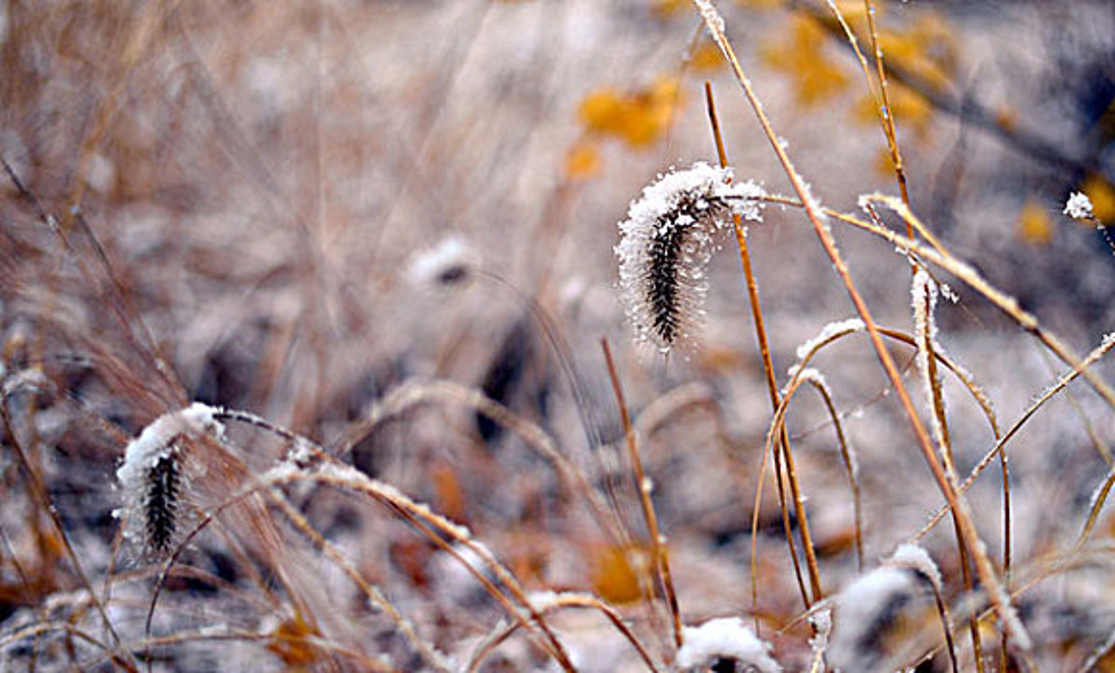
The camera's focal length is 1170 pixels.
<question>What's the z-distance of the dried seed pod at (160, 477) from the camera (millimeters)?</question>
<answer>330</answer>
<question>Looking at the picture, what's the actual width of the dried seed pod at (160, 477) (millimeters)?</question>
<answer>20</answer>
